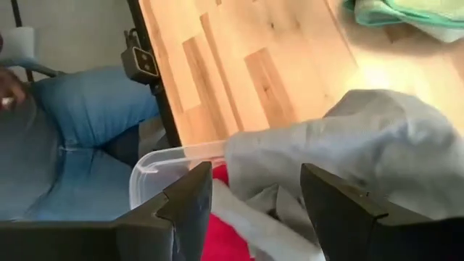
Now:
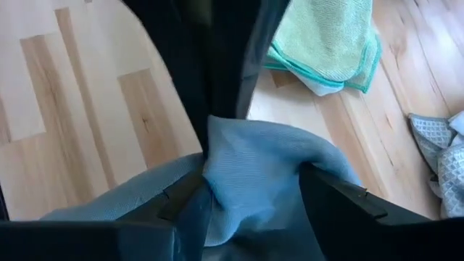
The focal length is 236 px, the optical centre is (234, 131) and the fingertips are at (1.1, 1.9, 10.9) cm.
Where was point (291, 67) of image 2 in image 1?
[406, 18]
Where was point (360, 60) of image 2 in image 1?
out of view
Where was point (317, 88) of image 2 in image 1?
[444, 34]
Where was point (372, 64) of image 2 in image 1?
out of view
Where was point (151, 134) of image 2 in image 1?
[271, 100]
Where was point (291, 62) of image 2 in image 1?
[405, 12]
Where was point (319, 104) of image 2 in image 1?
[448, 52]
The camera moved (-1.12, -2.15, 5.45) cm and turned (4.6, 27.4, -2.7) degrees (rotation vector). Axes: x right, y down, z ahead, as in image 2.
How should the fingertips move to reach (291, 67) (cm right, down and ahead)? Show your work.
Match in image 1: (406, 18)
Lens distortion: small, but the parallax is too slight for a reliable depth
Depth ≈ 25.1 cm
Right of the camera = (x − centre x) × depth / focal length = (291 − 234) × 25.1 / 236 = 6.1 cm
Down from the camera = (y − centre y) × depth / focal length = (67 − 131) × 25.1 / 236 = -6.8 cm
From the fingertips = (right, down, depth) − fingertips = (6.1, -6.8, 25.1) − (1.1, 1.9, 10.9) = (5.0, -8.7, 14.2) cm
Between the fingers? no
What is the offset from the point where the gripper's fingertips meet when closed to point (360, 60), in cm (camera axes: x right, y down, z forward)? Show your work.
Match in image 1: out of view, so can't triangulate
Depth ≈ 27.1 cm
Right of the camera = (x − centre x) × depth / focal length = (360 − 234) × 27.1 / 236 = 14.5 cm
Down from the camera = (y − centre y) × depth / focal length = (60 − 131) × 27.1 / 236 = -8.2 cm
From the fingertips = (right, down, depth) − fingertips = (14.5, -8.2, 27.1) − (1.1, 1.9, 10.9) = (13.4, -10.1, 16.2) cm
Between the fingers? no
